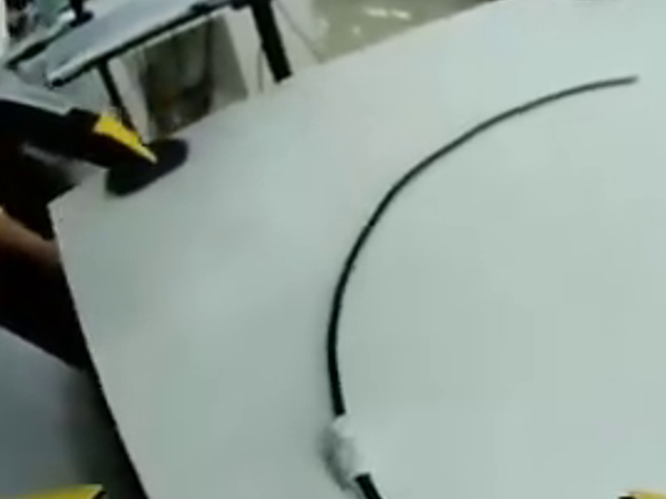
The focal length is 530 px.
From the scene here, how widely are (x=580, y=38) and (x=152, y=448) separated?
27.43 inches

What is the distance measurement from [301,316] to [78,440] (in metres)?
0.173

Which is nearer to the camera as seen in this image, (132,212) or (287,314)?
(287,314)

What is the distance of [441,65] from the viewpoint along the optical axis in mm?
621

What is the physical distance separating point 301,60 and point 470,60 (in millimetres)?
1597

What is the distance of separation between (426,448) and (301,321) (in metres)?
0.121

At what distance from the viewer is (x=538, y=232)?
34.6cm

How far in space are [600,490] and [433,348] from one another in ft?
0.406

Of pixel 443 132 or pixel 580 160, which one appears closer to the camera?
pixel 580 160

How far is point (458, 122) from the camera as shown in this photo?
49.3 centimetres

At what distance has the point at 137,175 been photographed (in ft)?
1.715

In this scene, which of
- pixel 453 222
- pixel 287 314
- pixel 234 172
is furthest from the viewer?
pixel 234 172

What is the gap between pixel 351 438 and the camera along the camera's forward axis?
253mm

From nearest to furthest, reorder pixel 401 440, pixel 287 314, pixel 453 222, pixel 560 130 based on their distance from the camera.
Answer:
pixel 401 440
pixel 287 314
pixel 453 222
pixel 560 130

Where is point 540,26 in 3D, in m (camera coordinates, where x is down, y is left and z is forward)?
(-0.332, -0.306, 0.686)

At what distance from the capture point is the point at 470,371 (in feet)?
0.891

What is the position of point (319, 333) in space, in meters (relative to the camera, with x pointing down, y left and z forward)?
(0.052, 0.008, 0.318)

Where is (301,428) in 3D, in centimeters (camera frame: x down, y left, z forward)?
(9.5, 1.7, 26.7)

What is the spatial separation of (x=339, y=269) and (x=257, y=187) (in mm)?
151

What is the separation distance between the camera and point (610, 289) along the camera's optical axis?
290 mm

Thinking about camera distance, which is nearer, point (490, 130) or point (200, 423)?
point (200, 423)

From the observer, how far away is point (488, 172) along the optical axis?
41.7 centimetres

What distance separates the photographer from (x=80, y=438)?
304 mm
